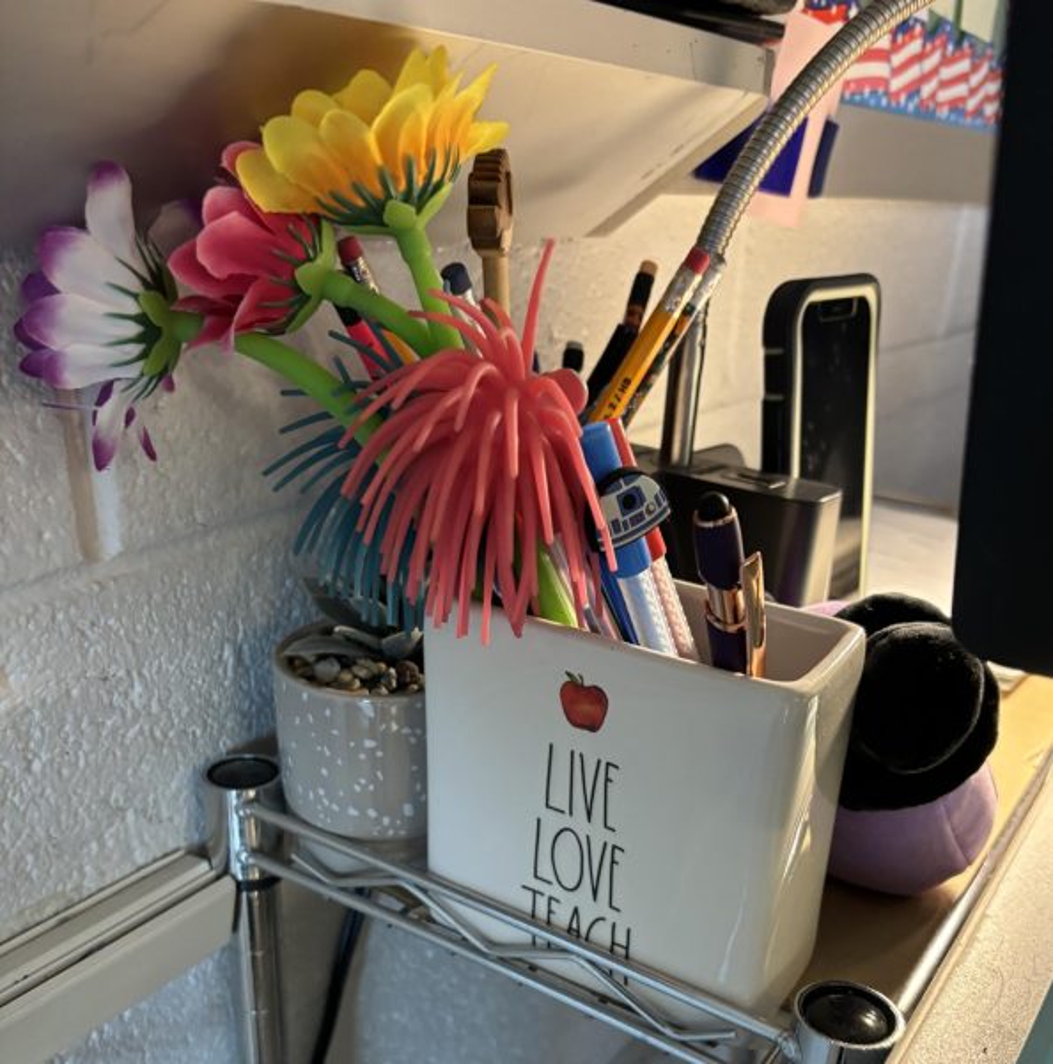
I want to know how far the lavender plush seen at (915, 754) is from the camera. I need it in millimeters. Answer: about 576 mm
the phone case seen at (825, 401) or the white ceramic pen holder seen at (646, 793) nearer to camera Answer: the white ceramic pen holder
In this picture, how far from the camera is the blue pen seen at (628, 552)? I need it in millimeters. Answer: about 524 mm
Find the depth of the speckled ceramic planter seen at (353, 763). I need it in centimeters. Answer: about 60.9 cm
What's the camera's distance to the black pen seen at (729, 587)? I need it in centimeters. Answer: about 52.0 cm
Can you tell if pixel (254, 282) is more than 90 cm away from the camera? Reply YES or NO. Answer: NO
